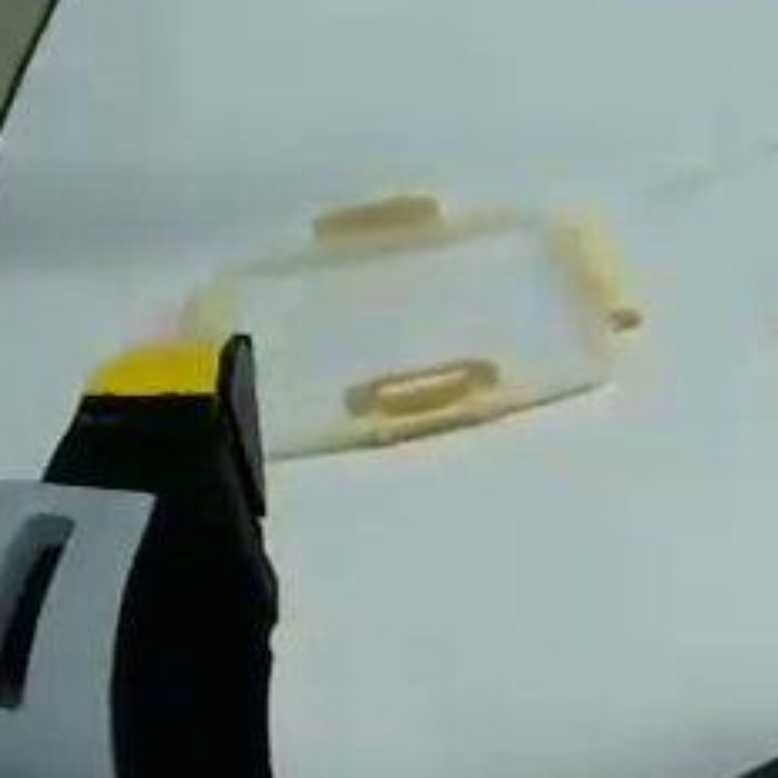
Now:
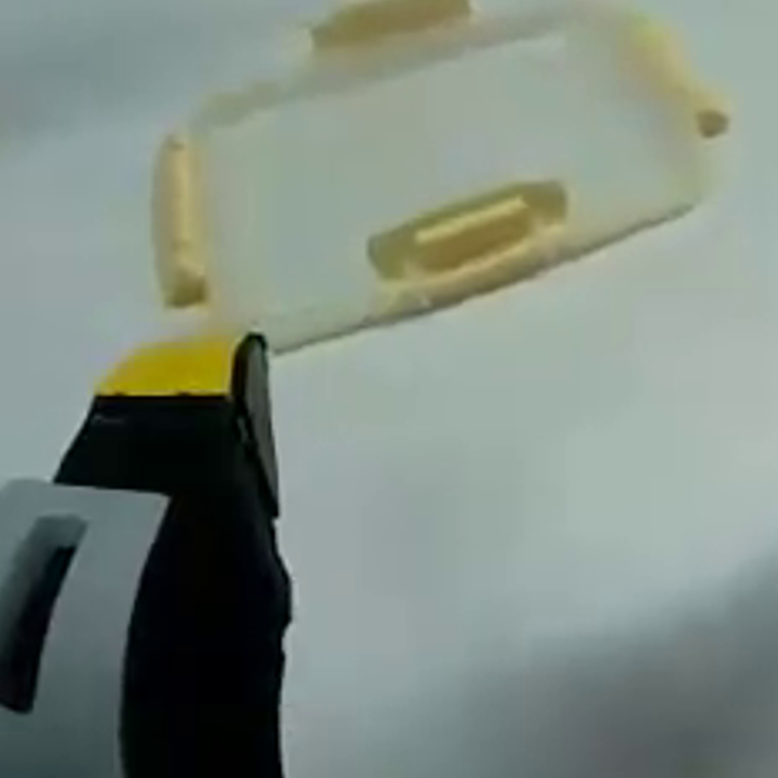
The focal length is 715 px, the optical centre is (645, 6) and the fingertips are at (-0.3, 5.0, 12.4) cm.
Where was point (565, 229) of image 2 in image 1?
[496, 396]
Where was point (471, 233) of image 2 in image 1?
[423, 392]
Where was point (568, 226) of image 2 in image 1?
[499, 394]
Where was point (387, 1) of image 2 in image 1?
[371, 206]
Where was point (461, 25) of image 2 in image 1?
[431, 225]
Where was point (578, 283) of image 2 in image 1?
[507, 438]
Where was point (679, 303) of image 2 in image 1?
[581, 459]
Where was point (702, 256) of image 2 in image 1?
[611, 426]
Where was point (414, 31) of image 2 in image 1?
[393, 228]
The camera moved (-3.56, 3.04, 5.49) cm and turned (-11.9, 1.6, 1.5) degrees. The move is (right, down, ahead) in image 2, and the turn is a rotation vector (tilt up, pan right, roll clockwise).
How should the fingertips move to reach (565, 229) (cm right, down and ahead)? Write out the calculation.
Same point in image 1: (496, 396)
Lens distortion: too large to triangulate
Depth by eye: about 20.4 cm
Right of the camera: about -2.4 cm
Down from the camera: about 6.6 cm
Offset = (right, down, depth) - fingertips = (-2.4, 6.6, 20.4) - (-0.3, 5.0, 12.4) = (-2.1, 1.6, 8.0) cm
If I closed now, would that point be between the fingertips? no
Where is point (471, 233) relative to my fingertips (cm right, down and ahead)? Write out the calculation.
Same point in image 1: (423, 392)
Lens distortion: too large to triangulate
Depth by eye: about 18.4 cm
Right of the camera: about -4.8 cm
Down from the camera: about 6.2 cm
Offset = (right, down, depth) - fingertips = (-4.8, 6.2, 18.4) - (-0.3, 5.0, 12.4) = (-4.5, 1.2, 6.0) cm
If I closed now, would that point be between the fingertips? no
